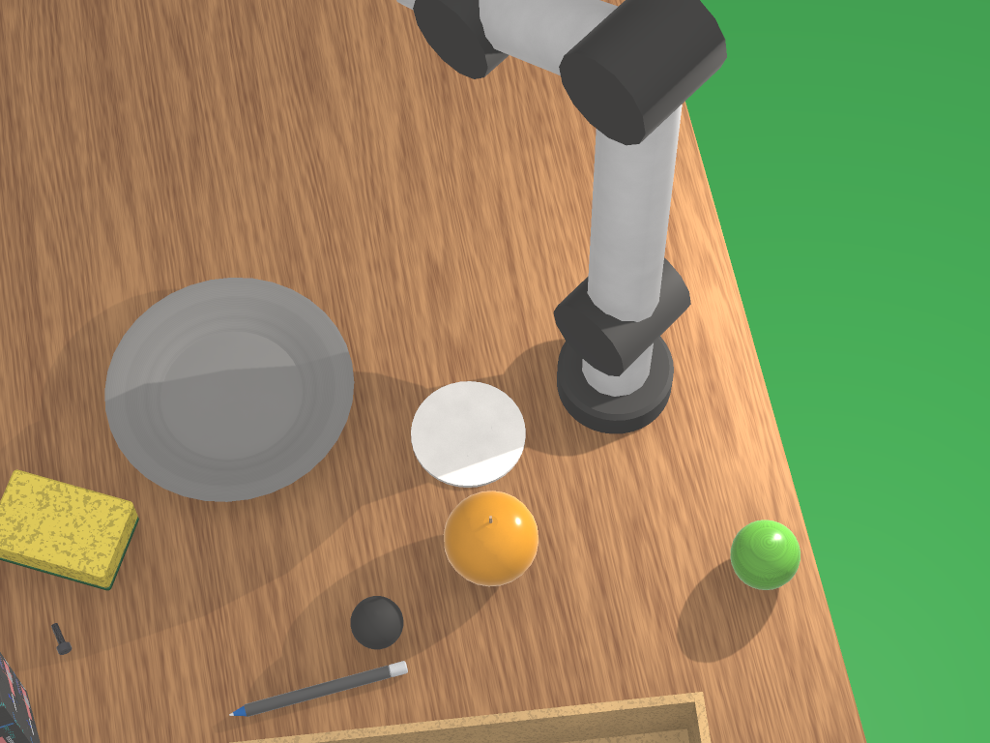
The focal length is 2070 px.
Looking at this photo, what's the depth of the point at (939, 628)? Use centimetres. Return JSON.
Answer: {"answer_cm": 247}
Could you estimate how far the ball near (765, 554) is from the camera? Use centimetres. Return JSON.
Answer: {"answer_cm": 166}
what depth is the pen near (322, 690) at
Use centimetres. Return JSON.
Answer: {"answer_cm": 165}
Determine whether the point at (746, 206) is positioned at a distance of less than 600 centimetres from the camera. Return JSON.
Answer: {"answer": true}
